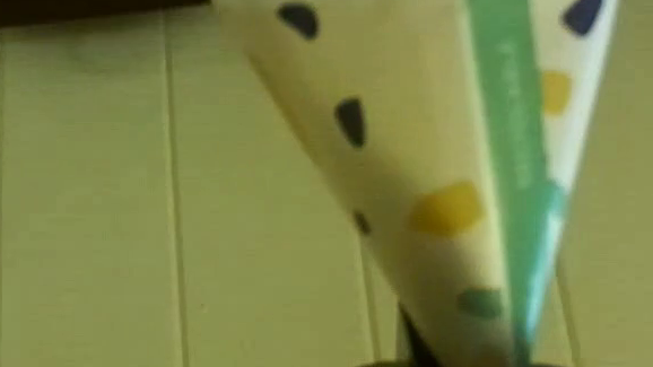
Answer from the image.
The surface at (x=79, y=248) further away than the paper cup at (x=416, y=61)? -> Yep
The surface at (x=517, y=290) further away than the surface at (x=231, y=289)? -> Nope
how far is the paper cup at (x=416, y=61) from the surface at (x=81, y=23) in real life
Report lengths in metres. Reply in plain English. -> Straight line: 0.330 m.
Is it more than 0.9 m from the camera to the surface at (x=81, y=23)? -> Nope
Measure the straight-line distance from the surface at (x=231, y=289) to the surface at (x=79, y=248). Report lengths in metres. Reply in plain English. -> Looks like 0.072 m.
